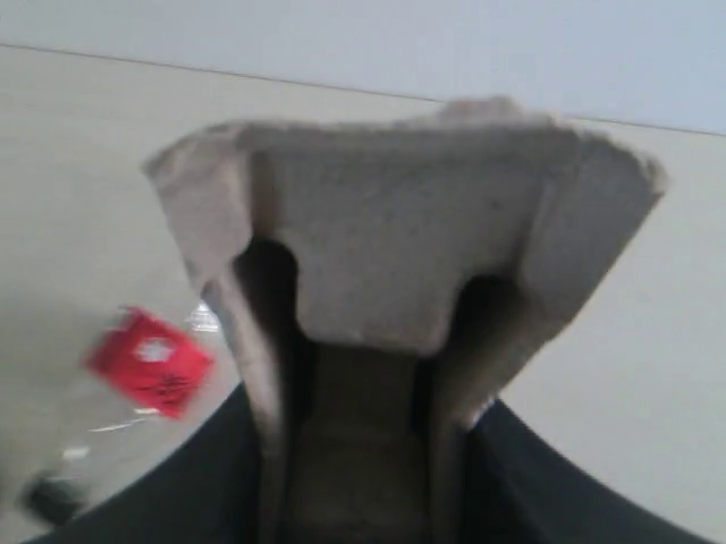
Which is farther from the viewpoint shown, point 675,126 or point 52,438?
point 675,126

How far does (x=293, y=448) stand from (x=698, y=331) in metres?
0.422

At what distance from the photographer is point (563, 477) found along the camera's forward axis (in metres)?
0.068

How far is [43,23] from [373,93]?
258 millimetres

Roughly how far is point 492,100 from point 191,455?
1.461ft

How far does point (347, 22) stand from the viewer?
408 mm

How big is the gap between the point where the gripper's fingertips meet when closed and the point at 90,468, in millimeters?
301

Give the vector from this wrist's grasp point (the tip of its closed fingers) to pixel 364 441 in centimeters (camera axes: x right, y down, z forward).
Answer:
(0.1, -0.3, -3.6)

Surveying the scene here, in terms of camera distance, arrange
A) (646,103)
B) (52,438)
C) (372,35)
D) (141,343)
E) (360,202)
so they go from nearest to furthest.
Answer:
(360,202)
(141,343)
(52,438)
(372,35)
(646,103)

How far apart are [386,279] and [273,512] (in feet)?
0.099

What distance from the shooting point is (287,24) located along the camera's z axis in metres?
0.412

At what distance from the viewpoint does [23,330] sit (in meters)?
0.373

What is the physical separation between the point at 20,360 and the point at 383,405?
35.8cm

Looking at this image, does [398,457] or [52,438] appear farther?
[52,438]

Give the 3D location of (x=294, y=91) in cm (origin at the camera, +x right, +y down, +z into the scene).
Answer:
(-5.5, -13.1, 46.2)

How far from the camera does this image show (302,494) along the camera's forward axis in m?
0.070

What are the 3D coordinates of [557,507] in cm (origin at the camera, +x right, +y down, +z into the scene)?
(2.1, 2.8, 6.2)

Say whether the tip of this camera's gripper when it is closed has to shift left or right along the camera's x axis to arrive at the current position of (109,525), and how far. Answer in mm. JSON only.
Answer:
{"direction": "left", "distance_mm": 26}

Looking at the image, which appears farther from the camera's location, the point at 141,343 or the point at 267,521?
the point at 141,343

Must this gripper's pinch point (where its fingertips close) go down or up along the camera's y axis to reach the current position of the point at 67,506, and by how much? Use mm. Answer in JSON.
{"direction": "down", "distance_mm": 112}

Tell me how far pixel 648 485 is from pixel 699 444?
0.049 metres

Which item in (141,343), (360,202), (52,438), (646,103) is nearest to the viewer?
(360,202)

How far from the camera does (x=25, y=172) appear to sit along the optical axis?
1.353 feet

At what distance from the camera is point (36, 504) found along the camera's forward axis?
12.50 inches

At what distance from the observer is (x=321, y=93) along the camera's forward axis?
465mm

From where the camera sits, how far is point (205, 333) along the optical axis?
383mm

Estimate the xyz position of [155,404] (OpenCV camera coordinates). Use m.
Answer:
(-0.117, 0.088, 0.319)
